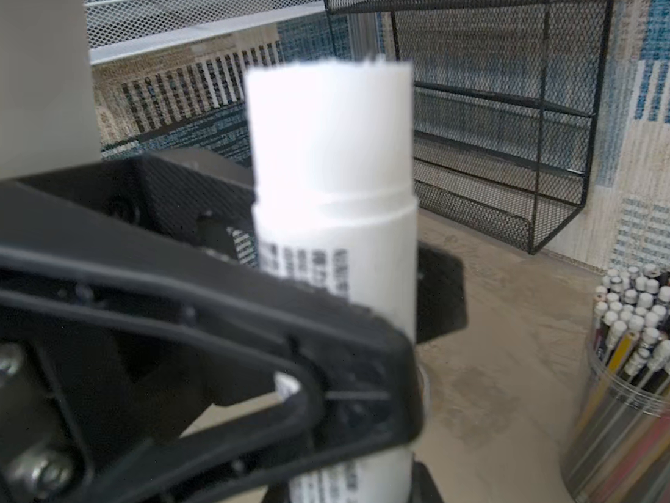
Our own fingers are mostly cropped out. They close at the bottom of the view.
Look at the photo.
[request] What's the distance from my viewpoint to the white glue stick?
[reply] 0.051 meters
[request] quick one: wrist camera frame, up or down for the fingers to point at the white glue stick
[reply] up
